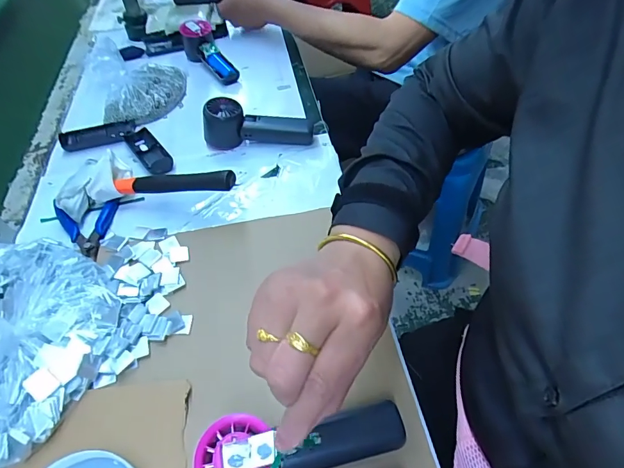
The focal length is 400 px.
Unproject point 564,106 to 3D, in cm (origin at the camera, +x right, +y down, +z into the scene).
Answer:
(14.0, -7.0, 22.2)

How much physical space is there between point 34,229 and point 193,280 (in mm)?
223

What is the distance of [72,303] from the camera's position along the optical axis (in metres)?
0.384

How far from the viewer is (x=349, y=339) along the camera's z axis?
225 mm

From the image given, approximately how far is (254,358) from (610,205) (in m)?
0.205

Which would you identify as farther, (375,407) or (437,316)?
(437,316)

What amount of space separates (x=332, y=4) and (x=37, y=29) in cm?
141.8

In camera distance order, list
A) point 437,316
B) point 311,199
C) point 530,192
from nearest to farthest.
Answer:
point 530,192, point 311,199, point 437,316

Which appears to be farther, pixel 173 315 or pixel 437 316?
pixel 437 316

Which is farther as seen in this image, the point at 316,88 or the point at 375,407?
the point at 316,88

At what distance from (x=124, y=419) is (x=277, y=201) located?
287 mm

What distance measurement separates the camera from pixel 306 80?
0.734 meters

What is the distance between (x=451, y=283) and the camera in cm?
125.1

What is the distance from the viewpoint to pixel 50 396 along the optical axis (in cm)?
34.5

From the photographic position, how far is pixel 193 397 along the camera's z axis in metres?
0.368

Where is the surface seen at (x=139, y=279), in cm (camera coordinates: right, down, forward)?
(-18.8, 4.9, 43.8)

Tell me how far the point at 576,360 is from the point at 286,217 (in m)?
0.347

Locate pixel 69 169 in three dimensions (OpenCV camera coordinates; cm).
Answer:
(-34.1, -9.0, 56.6)

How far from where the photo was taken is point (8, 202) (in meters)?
0.533

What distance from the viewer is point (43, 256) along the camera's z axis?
43.3cm

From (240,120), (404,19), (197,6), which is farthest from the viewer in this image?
(197,6)

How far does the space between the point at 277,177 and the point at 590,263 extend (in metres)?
0.401

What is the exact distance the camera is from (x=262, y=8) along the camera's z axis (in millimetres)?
747
